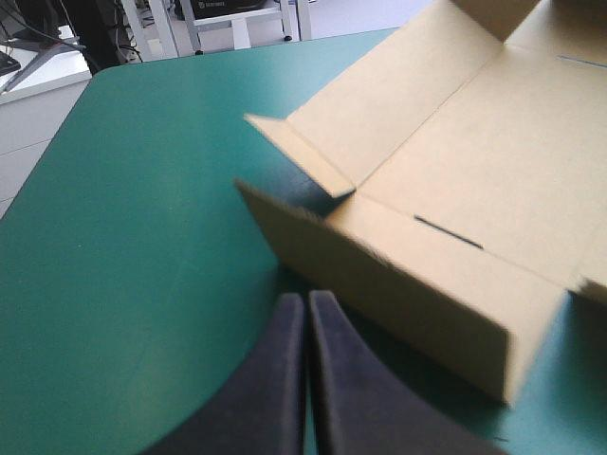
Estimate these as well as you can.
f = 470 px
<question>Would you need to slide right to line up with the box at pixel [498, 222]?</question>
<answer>yes</answer>
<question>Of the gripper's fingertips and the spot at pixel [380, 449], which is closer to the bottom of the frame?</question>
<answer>the spot at pixel [380, 449]</answer>
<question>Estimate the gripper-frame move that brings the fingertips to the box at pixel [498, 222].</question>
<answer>right by 15.5 cm, down by 7.1 cm, forward by 23.5 cm</answer>
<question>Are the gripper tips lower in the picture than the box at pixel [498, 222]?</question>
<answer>yes</answer>
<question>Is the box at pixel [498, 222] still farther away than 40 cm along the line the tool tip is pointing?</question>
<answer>no</answer>
